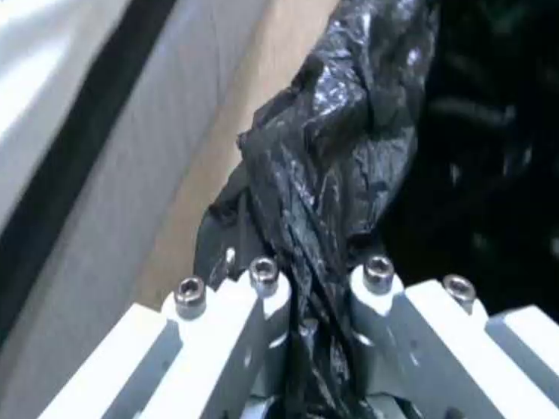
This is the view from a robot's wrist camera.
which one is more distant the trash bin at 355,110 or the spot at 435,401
The trash bin at 355,110.
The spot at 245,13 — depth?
0.653 m.
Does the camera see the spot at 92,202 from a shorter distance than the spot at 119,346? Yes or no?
No.
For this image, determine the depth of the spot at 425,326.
0.077 m.
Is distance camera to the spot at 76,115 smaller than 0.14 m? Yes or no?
No.
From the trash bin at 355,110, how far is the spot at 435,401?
0.063 m.
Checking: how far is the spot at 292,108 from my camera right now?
0.117 m.
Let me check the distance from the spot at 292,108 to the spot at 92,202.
0.302 m.
